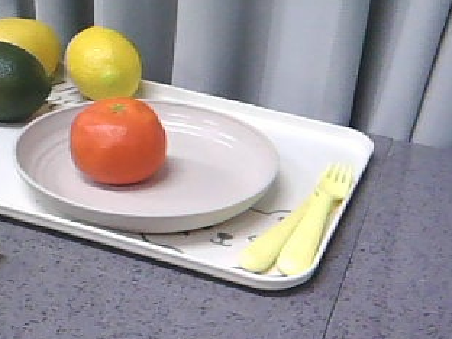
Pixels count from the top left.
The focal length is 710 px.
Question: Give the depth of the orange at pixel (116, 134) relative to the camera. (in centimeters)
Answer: 50.6 cm.

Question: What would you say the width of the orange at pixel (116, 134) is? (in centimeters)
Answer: 6.8 cm.

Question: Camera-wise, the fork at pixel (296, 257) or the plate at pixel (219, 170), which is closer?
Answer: The fork.

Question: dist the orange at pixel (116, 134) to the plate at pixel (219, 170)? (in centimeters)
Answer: 10.7 cm.

